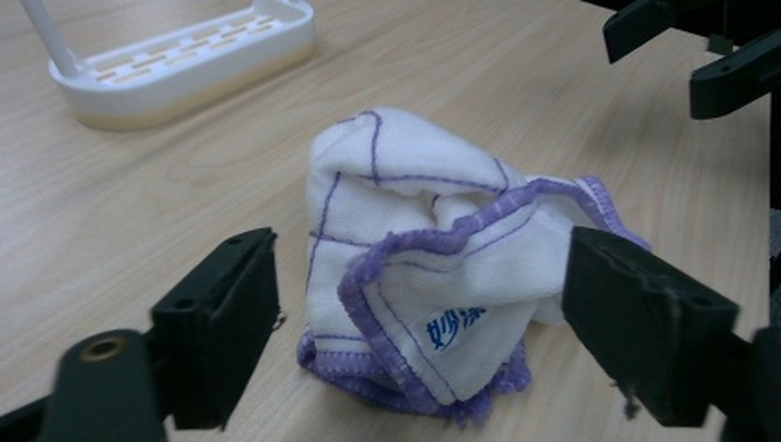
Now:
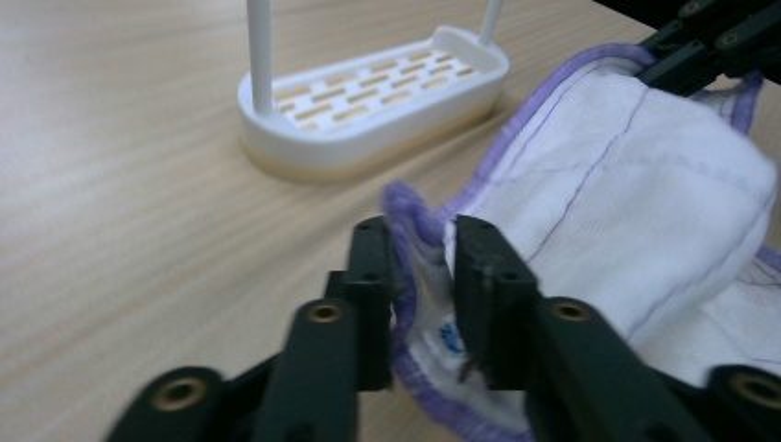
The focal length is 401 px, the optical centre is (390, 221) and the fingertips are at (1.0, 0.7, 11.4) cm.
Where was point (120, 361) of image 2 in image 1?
out of view
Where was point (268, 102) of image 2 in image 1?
[69, 64]
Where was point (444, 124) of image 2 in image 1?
[260, 68]
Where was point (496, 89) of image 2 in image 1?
[308, 34]
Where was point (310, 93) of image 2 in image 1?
[132, 62]
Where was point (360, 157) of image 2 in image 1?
[169, 102]
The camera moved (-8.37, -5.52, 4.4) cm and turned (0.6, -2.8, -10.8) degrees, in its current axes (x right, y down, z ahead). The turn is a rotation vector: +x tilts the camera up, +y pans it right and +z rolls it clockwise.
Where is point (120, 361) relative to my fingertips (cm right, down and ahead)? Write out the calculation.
In image 1: out of view, so can't triangulate
Depth: about 11.7 cm
Right of the camera = (x - centre x) * depth / focal length = (120 - 390) * 11.7 / 401 = -7.9 cm
Down from the camera = (y - centre y) * depth / focal length = (361 - 221) * 11.7 / 401 = 4.1 cm
Offset = (right, down, depth) - fingertips = (-7.9, 4.1, 11.7) - (1.0, 0.7, 11.4) = (-8.9, 3.4, 0.3) cm
Would the fingertips close on that exact spot? no
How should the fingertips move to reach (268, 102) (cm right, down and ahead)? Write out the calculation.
In image 1: (69, 64)
Lens distortion: small
Without the rotation = (69, 64) rotated by (-0.6, 2.8, 10.8) degrees = (134, 21)
Shift in x = 134 - 268 = -134 px
Pixels from centre = 134 - 390 = -256 px
Depth = (focal length * move right - pixels from centre * move ahead) / shift = (401 * (-8.37) - (-256) * 4.4) / (-134) = (-3356.37 - (-1126.4)) / (-134) = -2229.97 / (-134) = 16.6 cm
Right of the camera = (x - centre x) * depth / focal length = (268 - 390) * 16.6 / 401 = -5.1 cm
Down from the camera = (y - centre y) * depth / focal length = (102 - 221) * 16.6 / 401 = -4.9 cm
Offset = (right, down, depth) - fingertips = (-5.1, -4.9, 16.6) - (1.0, 0.7, 11.4) = (-6.1, -5.6, 5.2) cm
Would the fingertips close on that exact spot? no
